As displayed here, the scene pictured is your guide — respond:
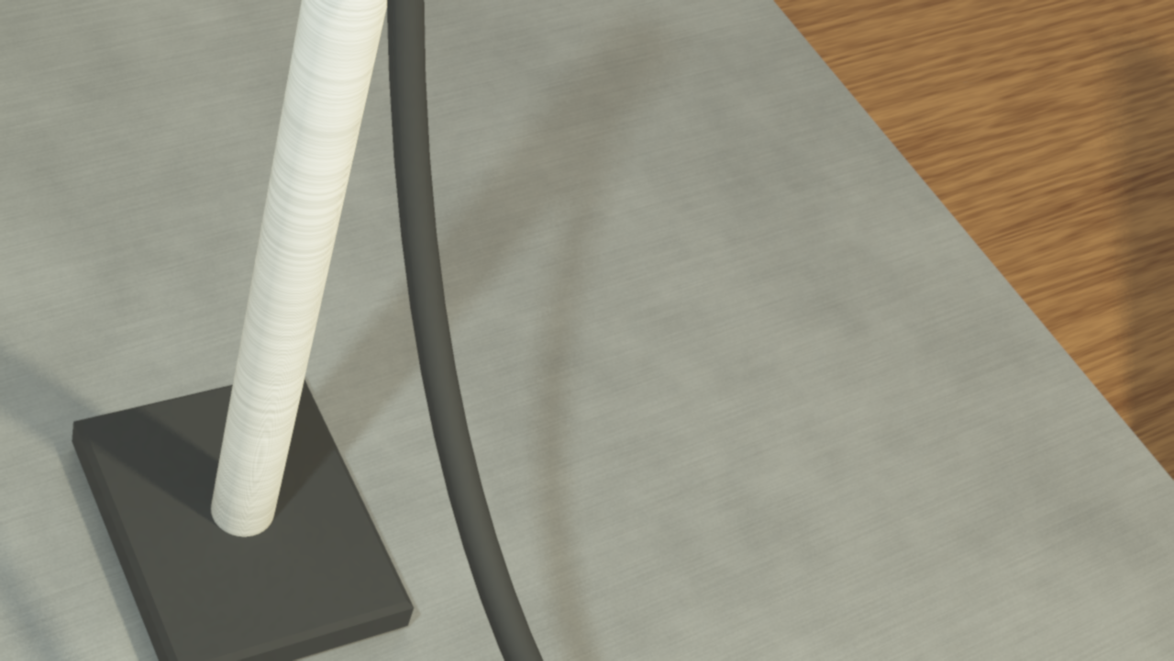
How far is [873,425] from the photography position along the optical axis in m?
0.740

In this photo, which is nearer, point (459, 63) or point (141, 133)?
point (141, 133)

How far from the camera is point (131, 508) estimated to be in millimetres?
624

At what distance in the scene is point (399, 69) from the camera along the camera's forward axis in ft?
1.462

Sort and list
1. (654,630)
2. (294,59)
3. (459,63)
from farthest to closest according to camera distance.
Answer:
(459,63) → (654,630) → (294,59)

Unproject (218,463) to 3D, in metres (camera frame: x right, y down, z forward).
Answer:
(-0.118, 0.042, 0.642)

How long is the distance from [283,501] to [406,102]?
225 mm

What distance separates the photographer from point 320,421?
0.662m

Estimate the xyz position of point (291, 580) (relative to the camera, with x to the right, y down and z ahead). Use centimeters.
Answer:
(-9.2, 7.7, 62.1)

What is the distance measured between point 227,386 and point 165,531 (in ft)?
0.204

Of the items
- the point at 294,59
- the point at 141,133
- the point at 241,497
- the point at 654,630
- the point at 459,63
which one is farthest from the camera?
the point at 459,63

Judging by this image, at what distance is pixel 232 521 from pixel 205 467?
2.7 centimetres

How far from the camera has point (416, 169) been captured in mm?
455

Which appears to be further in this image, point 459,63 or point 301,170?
point 459,63

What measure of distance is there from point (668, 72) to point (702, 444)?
0.192 m

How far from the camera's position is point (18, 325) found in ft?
2.217

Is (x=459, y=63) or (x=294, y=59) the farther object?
(x=459, y=63)

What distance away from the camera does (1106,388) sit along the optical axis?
211.2 cm

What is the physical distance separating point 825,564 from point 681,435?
0.068 metres

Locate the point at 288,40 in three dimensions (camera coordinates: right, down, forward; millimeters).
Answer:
(-118, -114, 794)

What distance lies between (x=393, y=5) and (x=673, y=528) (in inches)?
11.57

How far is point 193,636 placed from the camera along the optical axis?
1.972ft

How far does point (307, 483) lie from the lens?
25.42 inches
